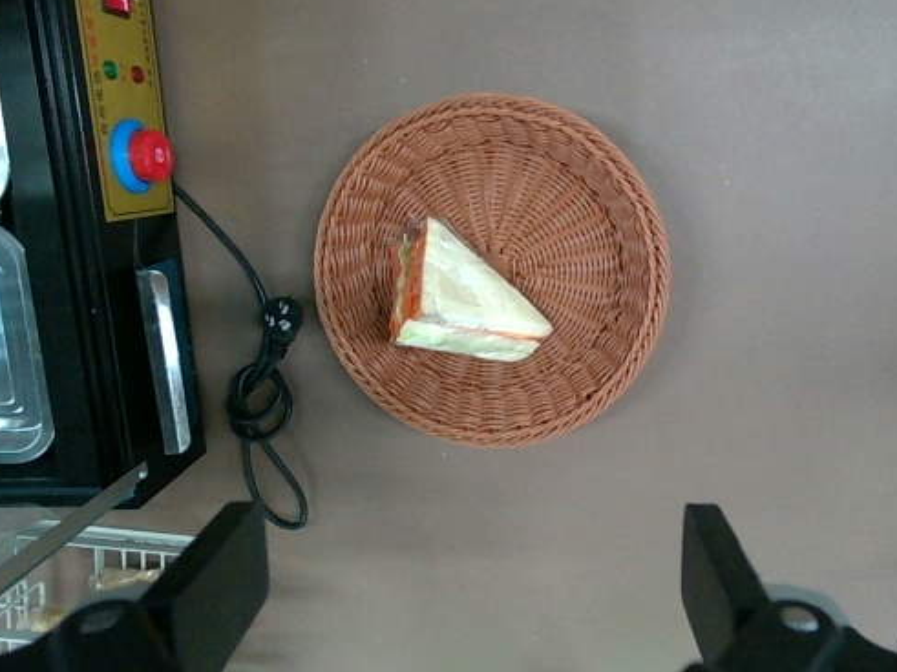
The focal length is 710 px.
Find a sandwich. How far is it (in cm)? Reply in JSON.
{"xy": [457, 305], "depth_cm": 53.3}
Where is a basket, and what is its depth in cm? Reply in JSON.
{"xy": [534, 187], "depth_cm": 60.2}
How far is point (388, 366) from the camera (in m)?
0.619
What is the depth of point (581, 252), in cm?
61.2
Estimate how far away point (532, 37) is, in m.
0.595
